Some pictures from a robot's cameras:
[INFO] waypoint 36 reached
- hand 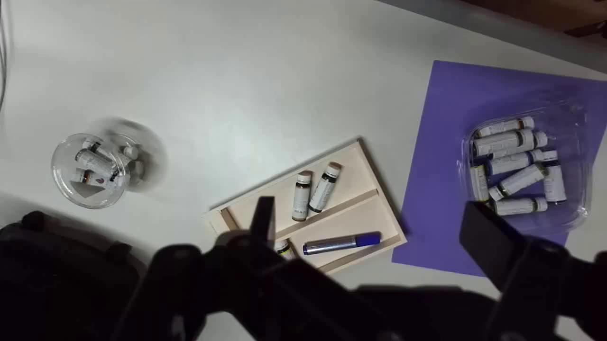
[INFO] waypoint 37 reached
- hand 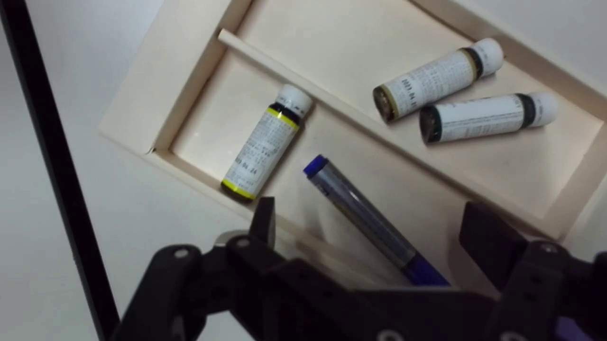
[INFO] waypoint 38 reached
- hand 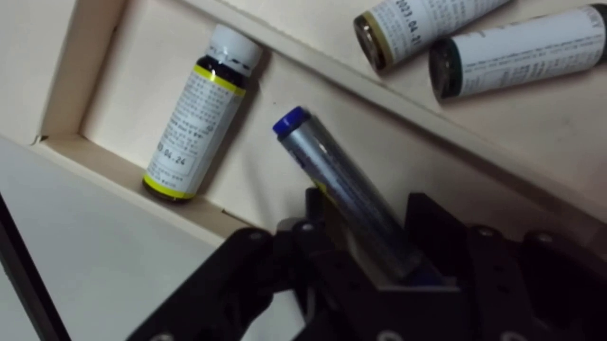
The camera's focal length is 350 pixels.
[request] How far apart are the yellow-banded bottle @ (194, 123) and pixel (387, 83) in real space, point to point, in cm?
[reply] 9
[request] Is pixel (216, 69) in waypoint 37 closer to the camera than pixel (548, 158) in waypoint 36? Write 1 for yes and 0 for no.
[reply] 1
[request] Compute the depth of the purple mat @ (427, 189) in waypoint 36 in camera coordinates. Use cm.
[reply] 55
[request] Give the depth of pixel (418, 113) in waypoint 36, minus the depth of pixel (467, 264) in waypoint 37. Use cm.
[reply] 29
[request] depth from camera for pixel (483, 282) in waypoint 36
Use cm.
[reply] 58
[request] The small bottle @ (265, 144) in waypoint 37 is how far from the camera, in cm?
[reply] 21
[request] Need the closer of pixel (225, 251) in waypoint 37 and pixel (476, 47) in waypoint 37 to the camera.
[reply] pixel (225, 251) in waypoint 37
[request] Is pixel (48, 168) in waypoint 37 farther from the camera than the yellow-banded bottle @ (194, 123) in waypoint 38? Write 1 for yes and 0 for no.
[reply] 1
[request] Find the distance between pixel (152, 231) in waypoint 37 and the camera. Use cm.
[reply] 24
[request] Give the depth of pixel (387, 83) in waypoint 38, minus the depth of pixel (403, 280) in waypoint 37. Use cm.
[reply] -8
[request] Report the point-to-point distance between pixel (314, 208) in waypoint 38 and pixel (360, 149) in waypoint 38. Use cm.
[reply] 4
